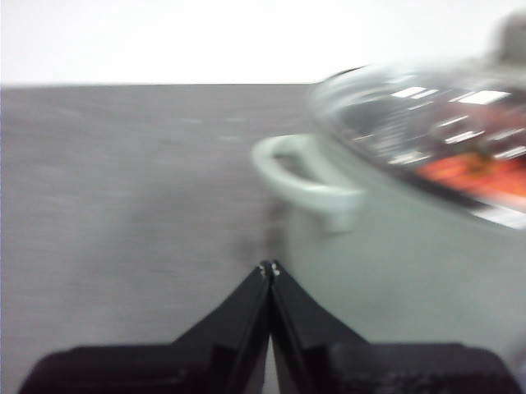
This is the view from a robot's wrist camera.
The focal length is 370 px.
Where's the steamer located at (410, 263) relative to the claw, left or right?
right
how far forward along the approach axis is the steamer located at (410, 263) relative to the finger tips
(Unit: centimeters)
around 3.9 centimeters
